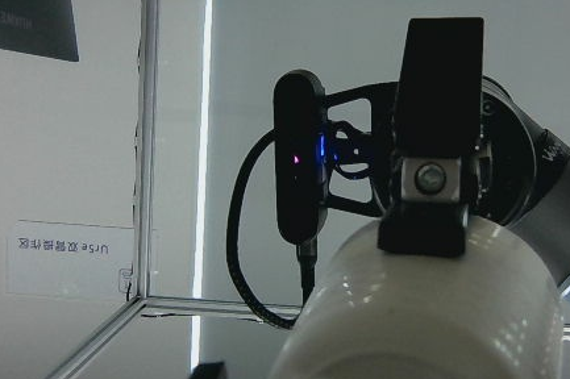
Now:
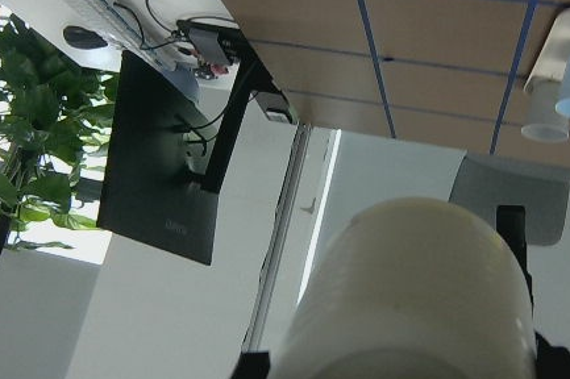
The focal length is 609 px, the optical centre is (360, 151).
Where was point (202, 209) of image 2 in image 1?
out of view
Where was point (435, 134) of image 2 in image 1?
out of view
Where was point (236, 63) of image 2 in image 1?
out of view
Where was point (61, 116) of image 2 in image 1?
out of view
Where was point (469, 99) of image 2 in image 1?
out of view
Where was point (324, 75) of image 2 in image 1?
out of view
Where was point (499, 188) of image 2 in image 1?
out of view
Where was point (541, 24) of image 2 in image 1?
out of view
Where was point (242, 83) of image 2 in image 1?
out of view
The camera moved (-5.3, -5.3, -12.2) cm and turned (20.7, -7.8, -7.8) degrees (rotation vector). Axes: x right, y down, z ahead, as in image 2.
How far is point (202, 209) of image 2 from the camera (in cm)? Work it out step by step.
Same point in image 1: out of view, so can't triangulate
Depth: about 136.0 cm
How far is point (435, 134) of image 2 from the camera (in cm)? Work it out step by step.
Same point in image 1: out of view, so can't triangulate
Depth: about 141.1 cm
